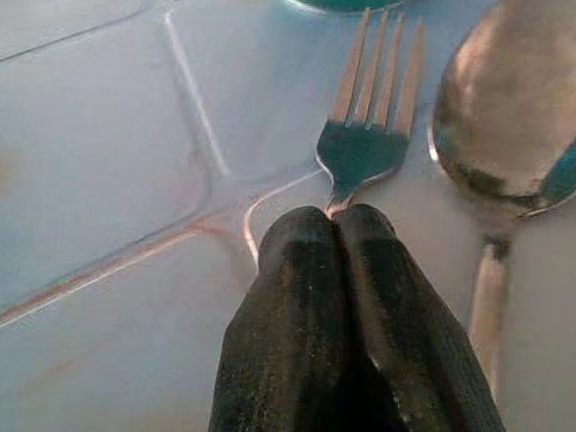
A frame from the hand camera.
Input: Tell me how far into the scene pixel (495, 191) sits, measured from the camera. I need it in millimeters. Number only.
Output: 110
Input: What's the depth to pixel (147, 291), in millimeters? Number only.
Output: 105
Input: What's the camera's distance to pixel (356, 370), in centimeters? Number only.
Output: 6.2
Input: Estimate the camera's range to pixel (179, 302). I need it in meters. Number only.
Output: 0.103
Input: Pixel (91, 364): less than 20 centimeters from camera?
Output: Yes
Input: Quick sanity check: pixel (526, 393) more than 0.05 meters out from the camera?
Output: Yes
